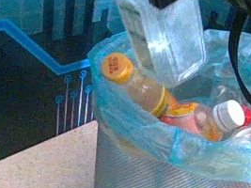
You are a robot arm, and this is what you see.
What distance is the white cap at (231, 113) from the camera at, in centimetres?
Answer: around 38.0 centimetres
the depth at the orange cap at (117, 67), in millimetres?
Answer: around 372 millimetres
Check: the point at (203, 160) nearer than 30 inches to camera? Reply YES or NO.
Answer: YES
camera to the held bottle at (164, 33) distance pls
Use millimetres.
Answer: around 247 millimetres
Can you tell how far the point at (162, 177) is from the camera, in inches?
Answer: around 14.1 inches
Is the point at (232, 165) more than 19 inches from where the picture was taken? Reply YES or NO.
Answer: NO
